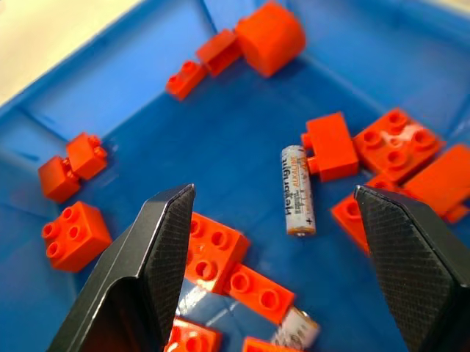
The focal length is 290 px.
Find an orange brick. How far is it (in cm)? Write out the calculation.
Pixel: (261, 295)
Endpoints: (230, 276), (287, 310)
Size in pixels = √((287 - 230)² + (310 - 276)²) = 66 px
Physical size ≈ 3.0 cm
Distance from the camera = focal length · physical size / size in pixels = 290 · 3.0 / 66 = 13.2 cm
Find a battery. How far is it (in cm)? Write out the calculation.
Pixel: (297, 190)
Endpoints: (292, 145), (302, 235)
Size in pixels = √((302 - 292)² + (235 - 145)²) = 91 px
Physical size ≈ 5.0 cm
Distance from the camera = focal length · physical size / size in pixels = 290 · 5.0 / 91 = 15.9 cm
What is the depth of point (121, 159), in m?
0.213
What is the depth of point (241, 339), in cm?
13.4
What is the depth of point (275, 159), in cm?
17.4
